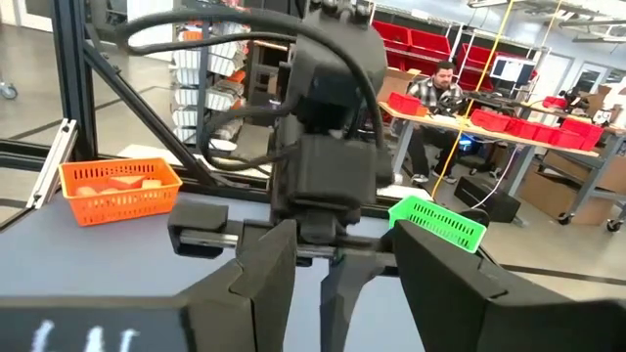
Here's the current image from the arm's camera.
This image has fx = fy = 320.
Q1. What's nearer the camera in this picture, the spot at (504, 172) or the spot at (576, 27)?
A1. The spot at (504, 172).

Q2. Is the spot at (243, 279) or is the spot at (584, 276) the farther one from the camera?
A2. The spot at (584, 276).

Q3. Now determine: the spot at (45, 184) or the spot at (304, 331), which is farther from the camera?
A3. The spot at (45, 184).

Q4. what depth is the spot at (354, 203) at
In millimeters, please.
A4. Around 188 millimeters.

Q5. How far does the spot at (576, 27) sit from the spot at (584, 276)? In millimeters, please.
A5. Around 3328 millimeters.

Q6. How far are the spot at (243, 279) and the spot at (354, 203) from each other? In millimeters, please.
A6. Around 129 millimeters.

